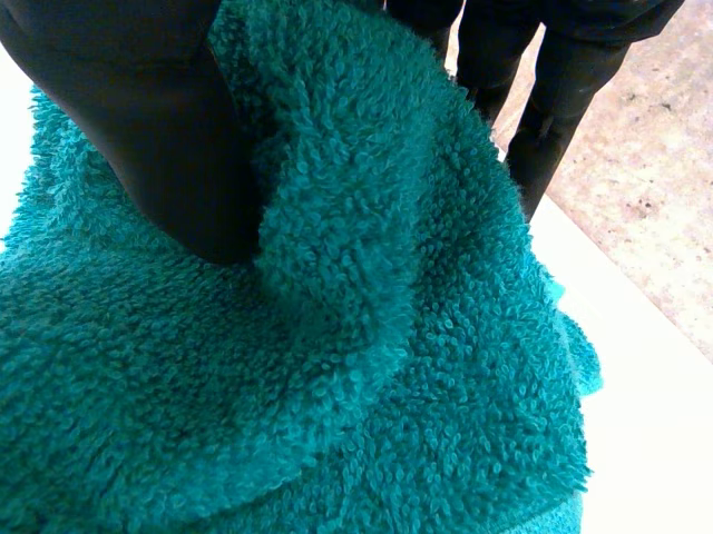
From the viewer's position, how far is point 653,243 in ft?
1.797

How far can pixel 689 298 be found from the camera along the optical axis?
1.750ft

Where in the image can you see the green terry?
(334, 389)

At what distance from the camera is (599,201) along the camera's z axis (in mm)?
578

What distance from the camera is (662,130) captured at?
525 mm

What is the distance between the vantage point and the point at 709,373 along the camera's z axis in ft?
1.607

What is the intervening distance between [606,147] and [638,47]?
0.120m

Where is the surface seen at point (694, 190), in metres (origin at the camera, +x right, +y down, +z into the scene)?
(0.405, -0.086, 0.515)

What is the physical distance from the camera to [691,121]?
20.01 inches

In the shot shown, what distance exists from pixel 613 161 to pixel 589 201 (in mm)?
57

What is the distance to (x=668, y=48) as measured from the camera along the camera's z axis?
1.676 feet

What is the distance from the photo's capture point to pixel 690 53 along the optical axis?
50.0 cm

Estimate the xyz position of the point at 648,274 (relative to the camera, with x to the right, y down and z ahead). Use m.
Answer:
(0.378, 0.014, 0.555)

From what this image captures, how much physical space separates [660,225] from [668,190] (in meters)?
0.043

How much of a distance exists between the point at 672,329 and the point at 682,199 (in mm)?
158
